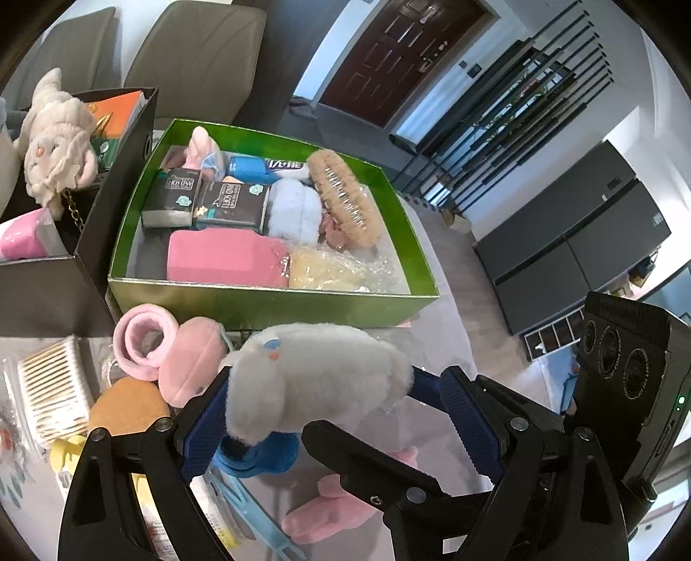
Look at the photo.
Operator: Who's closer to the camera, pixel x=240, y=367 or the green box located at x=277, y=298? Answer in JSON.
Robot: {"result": "pixel x=240, y=367"}
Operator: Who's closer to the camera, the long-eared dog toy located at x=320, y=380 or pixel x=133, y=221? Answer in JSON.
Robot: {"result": "long-eared dog toy located at x=320, y=380"}
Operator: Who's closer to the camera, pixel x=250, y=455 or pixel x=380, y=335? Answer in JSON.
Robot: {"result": "pixel x=250, y=455"}
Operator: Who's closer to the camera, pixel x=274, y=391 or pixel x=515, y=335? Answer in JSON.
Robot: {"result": "pixel x=274, y=391"}
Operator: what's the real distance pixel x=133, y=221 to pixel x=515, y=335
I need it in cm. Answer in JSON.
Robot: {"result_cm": 245.3}
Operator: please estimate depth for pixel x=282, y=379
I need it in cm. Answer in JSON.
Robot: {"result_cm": 11.2}
